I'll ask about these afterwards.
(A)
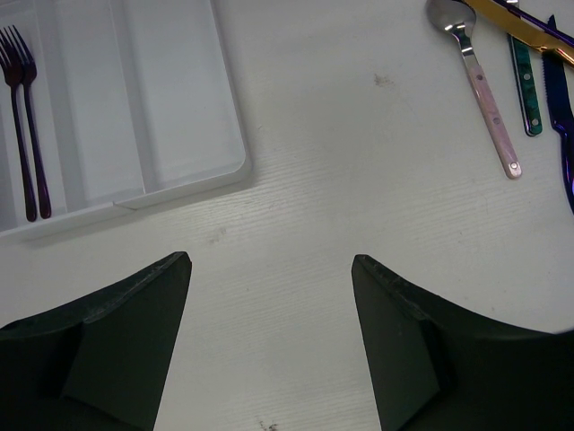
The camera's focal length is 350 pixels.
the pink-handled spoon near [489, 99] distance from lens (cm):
34
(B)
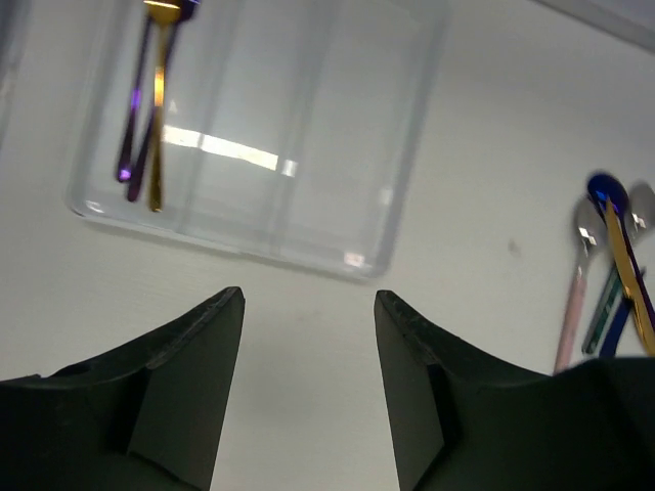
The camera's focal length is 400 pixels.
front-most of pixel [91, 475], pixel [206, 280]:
pixel [91, 475]
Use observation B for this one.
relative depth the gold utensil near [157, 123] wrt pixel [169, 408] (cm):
26
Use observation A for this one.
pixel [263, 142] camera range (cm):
36
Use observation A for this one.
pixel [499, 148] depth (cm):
33
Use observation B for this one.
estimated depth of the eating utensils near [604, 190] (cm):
44
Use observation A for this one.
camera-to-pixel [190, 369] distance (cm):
34
